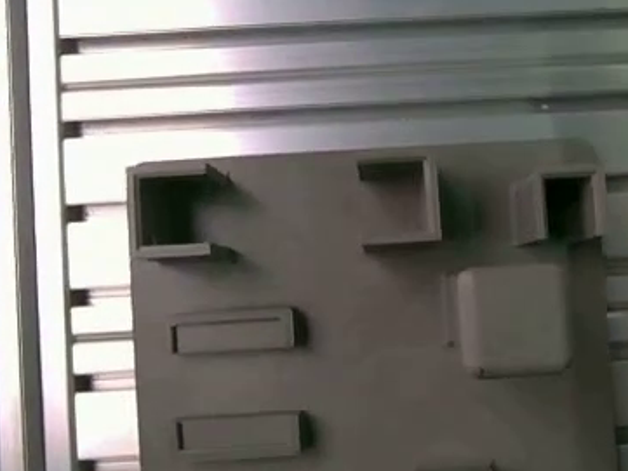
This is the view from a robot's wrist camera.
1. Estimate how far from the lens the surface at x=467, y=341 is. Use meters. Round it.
0.18 m
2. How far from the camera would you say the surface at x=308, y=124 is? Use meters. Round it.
0.33 m
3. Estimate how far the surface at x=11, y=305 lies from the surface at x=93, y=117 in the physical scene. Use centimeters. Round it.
10 cm
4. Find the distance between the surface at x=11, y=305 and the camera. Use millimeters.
336 mm
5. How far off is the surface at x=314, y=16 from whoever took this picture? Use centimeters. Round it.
33 cm
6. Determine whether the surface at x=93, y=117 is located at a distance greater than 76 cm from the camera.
nope
